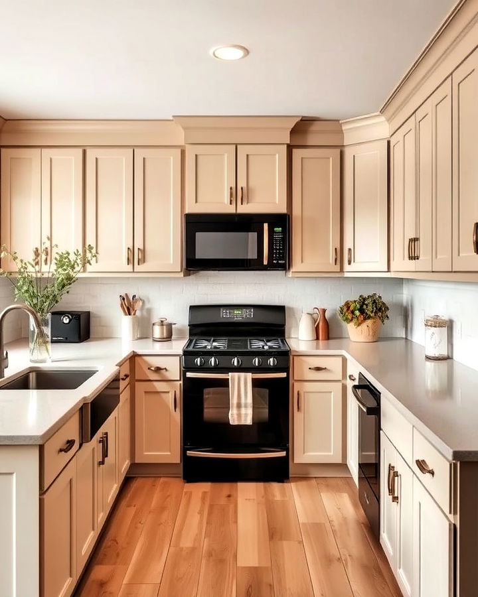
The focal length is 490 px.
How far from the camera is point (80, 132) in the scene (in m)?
3.37

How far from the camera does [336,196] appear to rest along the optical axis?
3.39 m

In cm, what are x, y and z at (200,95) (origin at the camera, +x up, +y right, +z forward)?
(119, -23, 287)

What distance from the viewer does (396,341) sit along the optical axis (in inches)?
138

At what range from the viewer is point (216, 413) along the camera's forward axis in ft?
10.5

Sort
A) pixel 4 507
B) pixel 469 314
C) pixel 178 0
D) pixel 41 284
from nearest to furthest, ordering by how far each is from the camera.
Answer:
pixel 4 507, pixel 178 0, pixel 469 314, pixel 41 284

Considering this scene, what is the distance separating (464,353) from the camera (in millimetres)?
2650

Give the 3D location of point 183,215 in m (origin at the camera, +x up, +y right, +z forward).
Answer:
(0.57, -0.38, 3.39)

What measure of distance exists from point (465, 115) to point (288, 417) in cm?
205

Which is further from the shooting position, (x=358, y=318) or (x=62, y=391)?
(x=358, y=318)

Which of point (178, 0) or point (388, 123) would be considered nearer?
point (178, 0)

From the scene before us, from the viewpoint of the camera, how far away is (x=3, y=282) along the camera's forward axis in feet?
11.5

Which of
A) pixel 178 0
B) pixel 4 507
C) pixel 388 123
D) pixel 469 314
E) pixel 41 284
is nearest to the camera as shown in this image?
pixel 4 507

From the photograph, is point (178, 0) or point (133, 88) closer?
point (178, 0)

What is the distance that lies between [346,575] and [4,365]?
185cm

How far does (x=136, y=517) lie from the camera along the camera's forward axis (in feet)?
9.02

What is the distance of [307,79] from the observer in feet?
8.61

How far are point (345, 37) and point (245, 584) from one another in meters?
2.46

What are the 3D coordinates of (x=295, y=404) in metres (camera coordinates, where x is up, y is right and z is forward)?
(-0.70, 0.37, 3.24)

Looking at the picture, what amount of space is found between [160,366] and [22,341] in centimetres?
120

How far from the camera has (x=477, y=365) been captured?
2.49 meters

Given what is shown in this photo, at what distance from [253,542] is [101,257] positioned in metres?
2.06

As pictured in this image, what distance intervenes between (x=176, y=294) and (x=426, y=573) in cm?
259
